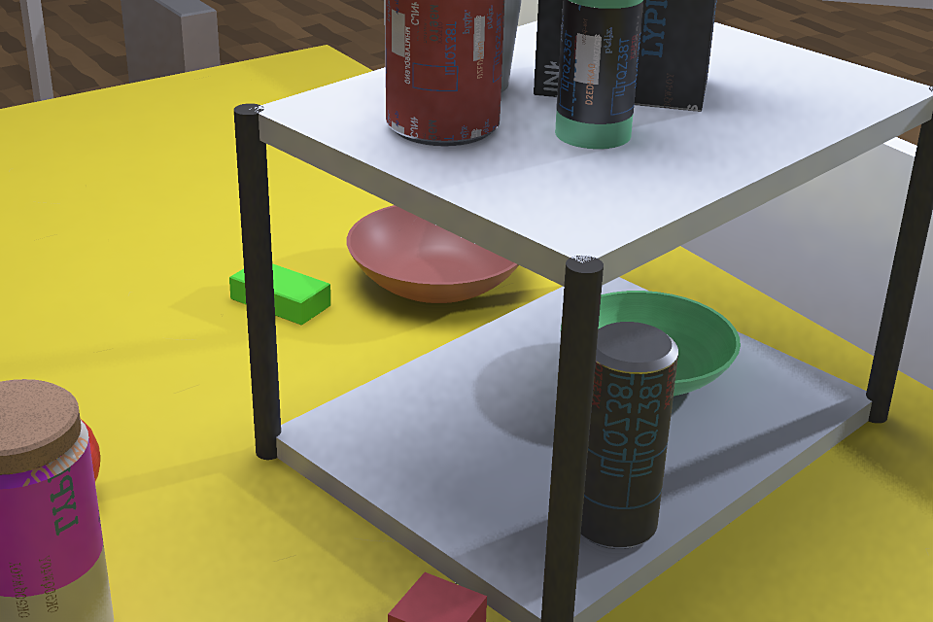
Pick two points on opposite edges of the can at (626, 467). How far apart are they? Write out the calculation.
True size: about 13.9 cm
Endpoints: (620, 548), (639, 322)
Size in pixels = sqrt((639 - 620)^2 + (548 - 322)^2) = 227 px
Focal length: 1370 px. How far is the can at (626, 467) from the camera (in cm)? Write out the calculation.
Distance from the camera = focal length * true size / size in pixels = 1370 * 13.9 / 227 = 83.9 cm
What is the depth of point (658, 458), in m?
0.80
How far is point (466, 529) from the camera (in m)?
0.84
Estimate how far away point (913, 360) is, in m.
1.15
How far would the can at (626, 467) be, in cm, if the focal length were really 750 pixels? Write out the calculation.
Distance from the camera = focal length * true size / size in pixels = 750 * 13.9 / 227 = 45.9 cm
